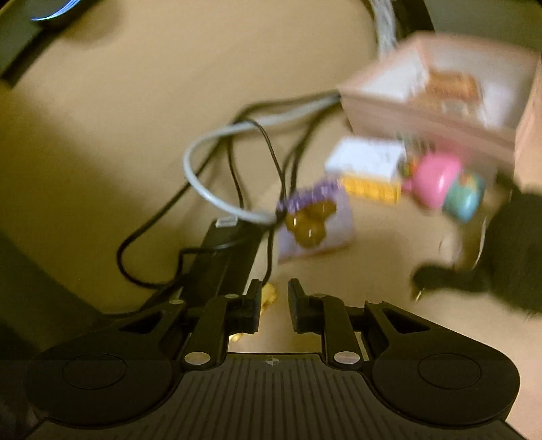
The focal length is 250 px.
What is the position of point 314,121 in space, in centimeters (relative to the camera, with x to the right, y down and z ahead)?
(5.6, -13.4, 31.3)

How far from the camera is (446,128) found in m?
0.155

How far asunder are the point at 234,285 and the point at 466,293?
191 mm

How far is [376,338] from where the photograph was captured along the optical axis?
0.071 m

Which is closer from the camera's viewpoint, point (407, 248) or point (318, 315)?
point (318, 315)

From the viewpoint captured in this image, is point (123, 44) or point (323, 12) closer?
point (123, 44)

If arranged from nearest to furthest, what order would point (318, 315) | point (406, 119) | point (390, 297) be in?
point (318, 315) → point (390, 297) → point (406, 119)

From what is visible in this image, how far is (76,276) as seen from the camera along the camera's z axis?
21.2 centimetres

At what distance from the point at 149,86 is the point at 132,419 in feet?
0.827

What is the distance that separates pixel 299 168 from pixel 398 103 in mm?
144

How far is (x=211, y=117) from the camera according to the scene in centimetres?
24.1

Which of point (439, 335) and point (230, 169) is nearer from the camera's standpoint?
point (439, 335)

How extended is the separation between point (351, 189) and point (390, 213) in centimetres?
4.8

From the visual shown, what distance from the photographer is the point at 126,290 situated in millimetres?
251

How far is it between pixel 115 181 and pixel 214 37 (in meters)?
0.178

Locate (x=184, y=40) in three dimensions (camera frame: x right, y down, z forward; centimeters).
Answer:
(-8.8, -18.3, 19.4)

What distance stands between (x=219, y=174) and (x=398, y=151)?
0.613 ft

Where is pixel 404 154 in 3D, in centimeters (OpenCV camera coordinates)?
(12.9, -6.8, 21.8)

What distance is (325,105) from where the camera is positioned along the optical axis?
0.957ft

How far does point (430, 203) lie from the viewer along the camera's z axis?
0.166 m

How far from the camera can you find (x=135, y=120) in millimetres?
202

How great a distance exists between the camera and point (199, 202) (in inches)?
10.55

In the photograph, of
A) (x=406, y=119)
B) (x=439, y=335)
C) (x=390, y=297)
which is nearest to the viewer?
(x=439, y=335)
